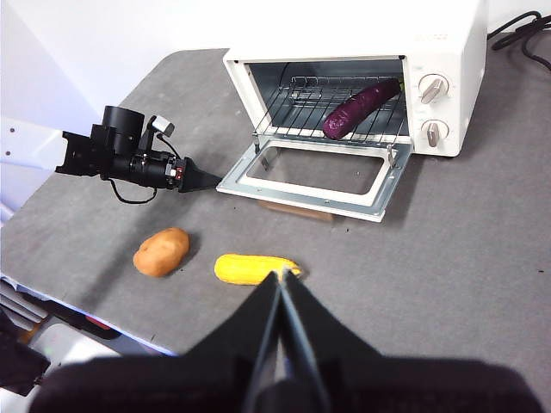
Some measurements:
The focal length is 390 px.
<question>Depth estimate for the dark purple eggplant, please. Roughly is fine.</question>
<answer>23 in.</answer>
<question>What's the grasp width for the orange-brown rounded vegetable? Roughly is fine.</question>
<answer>4 in.</answer>
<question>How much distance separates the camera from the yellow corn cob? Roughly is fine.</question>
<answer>22 in.</answer>
